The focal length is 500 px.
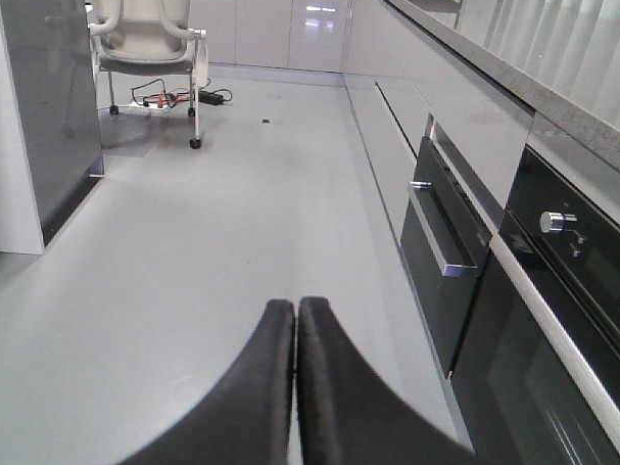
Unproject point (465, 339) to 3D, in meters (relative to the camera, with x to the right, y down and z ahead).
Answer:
(0.335, 0.232, 1.121)

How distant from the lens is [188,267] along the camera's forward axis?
1.682 m

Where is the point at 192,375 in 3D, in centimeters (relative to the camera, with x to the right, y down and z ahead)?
(-29.8, 36.2, 129.1)

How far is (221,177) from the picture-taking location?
7.545 ft

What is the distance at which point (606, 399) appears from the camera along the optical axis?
23.79 inches

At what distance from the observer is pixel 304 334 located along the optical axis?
0.101 m

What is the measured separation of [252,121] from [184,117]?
0.406m

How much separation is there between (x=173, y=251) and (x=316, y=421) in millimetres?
1738

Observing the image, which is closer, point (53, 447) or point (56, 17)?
point (53, 447)

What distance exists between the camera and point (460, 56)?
1205mm

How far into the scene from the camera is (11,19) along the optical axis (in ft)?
4.454

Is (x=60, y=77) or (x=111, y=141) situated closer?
(x=60, y=77)

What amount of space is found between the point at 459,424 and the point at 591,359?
1.963 feet

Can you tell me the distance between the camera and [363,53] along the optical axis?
9.298ft

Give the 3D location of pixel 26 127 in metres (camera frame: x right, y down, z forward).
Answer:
(-0.858, -0.318, 1.497)

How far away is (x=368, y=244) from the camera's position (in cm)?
191.6

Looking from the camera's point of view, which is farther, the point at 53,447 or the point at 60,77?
the point at 60,77

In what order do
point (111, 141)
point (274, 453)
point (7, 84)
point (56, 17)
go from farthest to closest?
point (111, 141)
point (56, 17)
point (7, 84)
point (274, 453)

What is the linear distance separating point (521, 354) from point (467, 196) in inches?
15.88

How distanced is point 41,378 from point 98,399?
6.43 inches

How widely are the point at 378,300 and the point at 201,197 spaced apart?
908 millimetres

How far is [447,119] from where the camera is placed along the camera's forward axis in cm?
128.1

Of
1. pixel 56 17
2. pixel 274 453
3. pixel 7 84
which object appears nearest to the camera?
pixel 274 453
